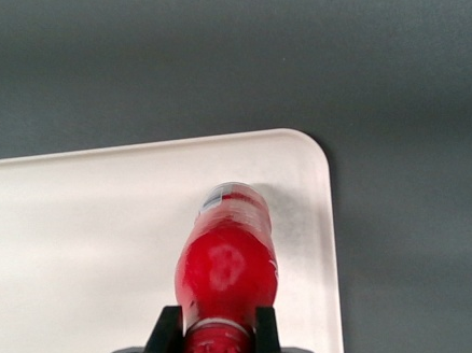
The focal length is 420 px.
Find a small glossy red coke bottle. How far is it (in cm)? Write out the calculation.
Location: (227, 265)
Edges: (180, 303), (271, 303)
Span in pixels = 271 − 180 = 91 px
Actual span ≈ 3.8 cm
Depth = focal length × actual span / span in pixels = 420 × 3.8 / 91 = 17.5 cm
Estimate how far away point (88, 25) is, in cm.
33.5
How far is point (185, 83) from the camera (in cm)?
33.1
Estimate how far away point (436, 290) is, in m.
0.323
